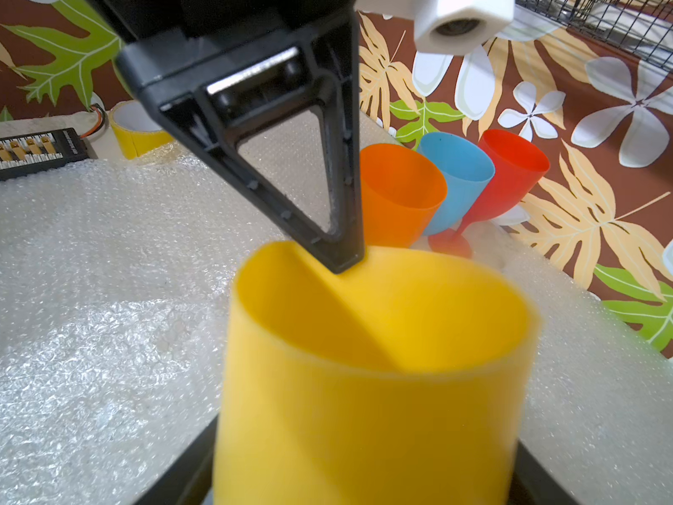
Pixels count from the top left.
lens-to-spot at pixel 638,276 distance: 404 mm.
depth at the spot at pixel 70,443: 229 mm.
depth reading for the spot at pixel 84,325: 280 mm.
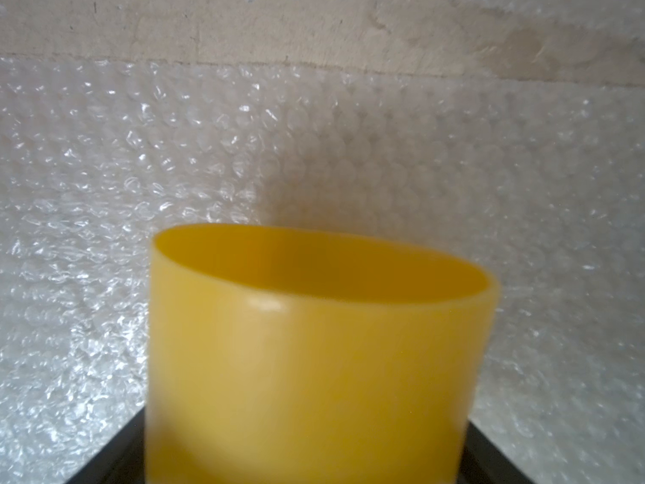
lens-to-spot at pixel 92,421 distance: 125 mm.
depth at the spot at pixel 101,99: 114 mm.
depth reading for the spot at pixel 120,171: 117 mm.
